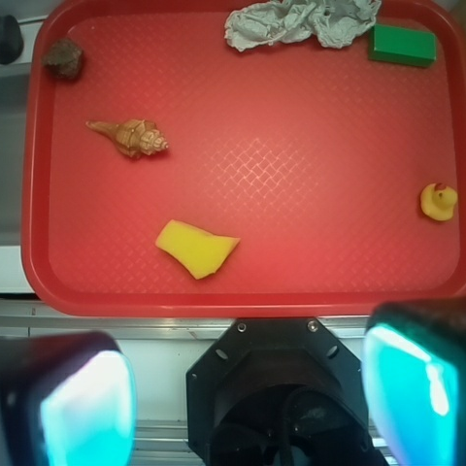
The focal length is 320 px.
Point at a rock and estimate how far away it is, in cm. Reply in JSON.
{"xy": [64, 58], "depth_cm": 26.8}
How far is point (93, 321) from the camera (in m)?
0.28
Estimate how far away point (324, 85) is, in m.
0.29
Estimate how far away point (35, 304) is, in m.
0.28
